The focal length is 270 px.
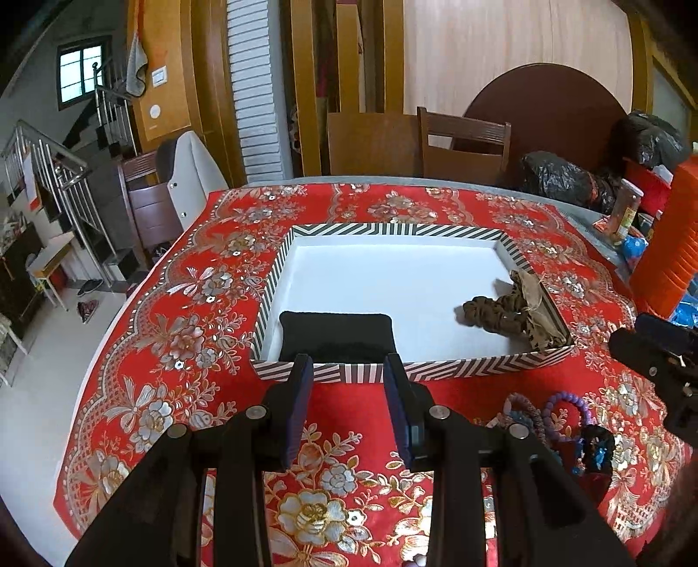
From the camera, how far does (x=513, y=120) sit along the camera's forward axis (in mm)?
842

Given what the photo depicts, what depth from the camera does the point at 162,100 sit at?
0.714m

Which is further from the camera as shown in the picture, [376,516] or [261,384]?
[261,384]

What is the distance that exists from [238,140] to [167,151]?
1.184 ft

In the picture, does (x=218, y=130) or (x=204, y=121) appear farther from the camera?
(x=218, y=130)

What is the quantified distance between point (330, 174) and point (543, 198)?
33.93 inches

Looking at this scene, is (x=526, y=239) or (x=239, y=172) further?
(x=239, y=172)

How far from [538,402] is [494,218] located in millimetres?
396

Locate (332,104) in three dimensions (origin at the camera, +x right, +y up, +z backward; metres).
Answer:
(-0.075, 0.816, -0.951)

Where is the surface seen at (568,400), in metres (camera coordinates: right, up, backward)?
(0.234, -0.114, -0.197)

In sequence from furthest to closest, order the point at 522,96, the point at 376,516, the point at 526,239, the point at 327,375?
the point at 522,96
the point at 526,239
the point at 327,375
the point at 376,516

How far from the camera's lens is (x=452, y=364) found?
0.698 ft

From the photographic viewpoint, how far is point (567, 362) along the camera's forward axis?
0.234 m

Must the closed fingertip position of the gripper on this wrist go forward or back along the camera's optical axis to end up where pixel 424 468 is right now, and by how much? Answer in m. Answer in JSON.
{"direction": "back", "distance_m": 0.064}

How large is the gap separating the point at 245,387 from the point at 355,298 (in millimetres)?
161

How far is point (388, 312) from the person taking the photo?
11.82 inches

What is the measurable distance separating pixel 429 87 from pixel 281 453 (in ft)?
4.236

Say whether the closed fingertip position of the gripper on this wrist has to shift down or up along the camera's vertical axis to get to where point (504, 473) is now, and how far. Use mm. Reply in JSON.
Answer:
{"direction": "down", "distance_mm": 18}

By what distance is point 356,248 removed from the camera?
1.283 ft

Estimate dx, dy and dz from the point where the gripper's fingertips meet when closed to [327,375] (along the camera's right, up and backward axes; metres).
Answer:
(-0.019, -0.036, -0.093)

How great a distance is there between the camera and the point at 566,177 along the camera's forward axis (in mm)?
646

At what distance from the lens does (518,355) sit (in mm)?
208

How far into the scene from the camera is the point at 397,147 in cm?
91.8

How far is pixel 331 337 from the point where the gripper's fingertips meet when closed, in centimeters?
11.0

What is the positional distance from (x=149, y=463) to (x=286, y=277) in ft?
0.986

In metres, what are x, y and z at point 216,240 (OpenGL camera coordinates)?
(-0.241, 0.094, -0.437)

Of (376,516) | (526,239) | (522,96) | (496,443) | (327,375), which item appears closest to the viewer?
(496,443)
